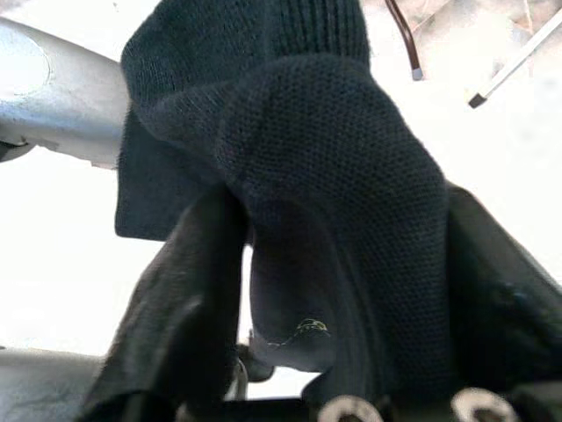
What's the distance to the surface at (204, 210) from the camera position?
Somewhere near 7.5 cm.
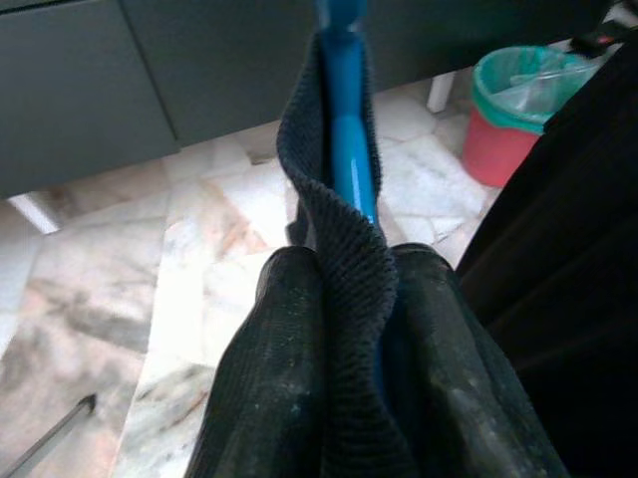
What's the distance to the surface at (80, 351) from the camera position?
Somewhere near 80.7 cm.
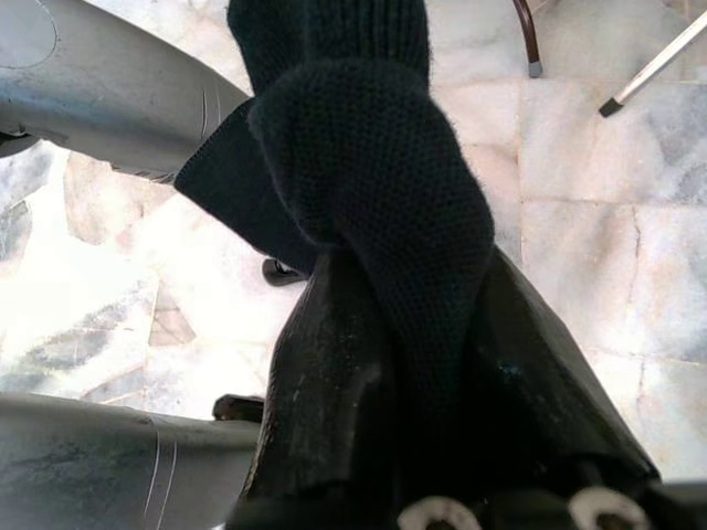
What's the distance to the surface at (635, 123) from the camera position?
Somewhere near 83.0 cm.
